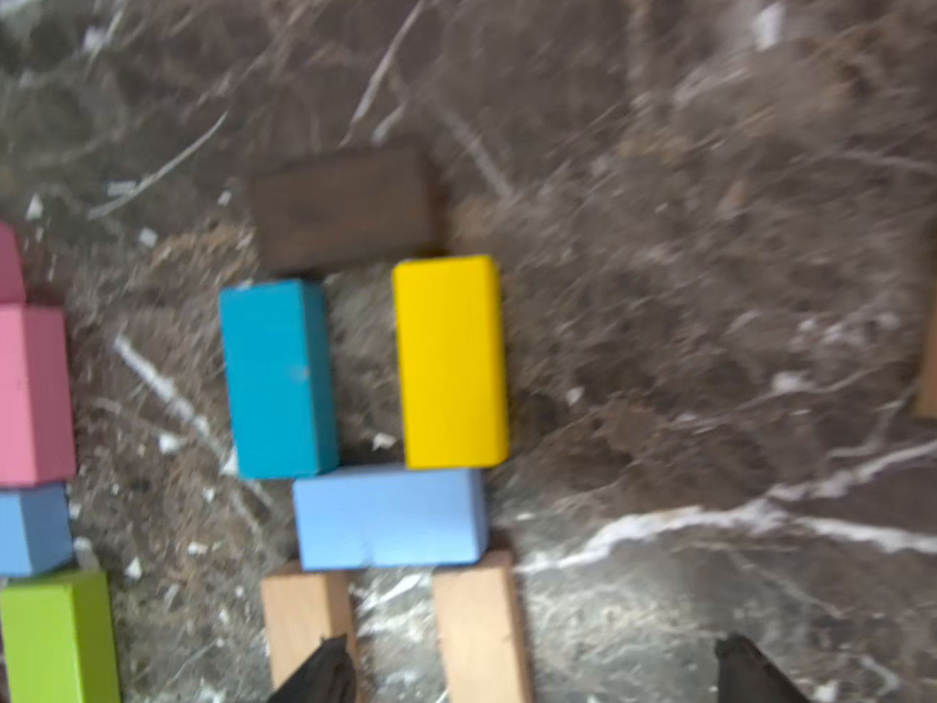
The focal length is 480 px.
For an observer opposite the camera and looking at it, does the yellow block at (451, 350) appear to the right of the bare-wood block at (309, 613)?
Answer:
no
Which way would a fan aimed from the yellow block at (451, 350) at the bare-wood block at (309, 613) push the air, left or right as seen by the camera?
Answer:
left
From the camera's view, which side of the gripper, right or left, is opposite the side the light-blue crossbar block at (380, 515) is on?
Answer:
right
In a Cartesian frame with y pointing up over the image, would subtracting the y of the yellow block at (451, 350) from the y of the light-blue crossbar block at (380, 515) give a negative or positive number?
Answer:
negative
